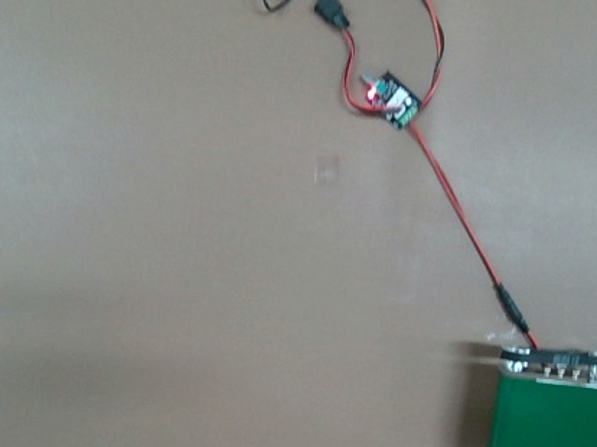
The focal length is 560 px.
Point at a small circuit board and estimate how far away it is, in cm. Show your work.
Location: (388, 94)
Opposite edges: (365, 75), (412, 118)
Apparent size = sqrt((412 - 365)^2 + (118 - 75)^2) = 64 px
True size ≈ 6.4 cm
Depth = focal length * true size / apparent size = 560 * 6.4 / 64 = 56.0 cm
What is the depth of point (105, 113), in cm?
55.6
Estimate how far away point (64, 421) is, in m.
0.59
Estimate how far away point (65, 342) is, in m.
0.58
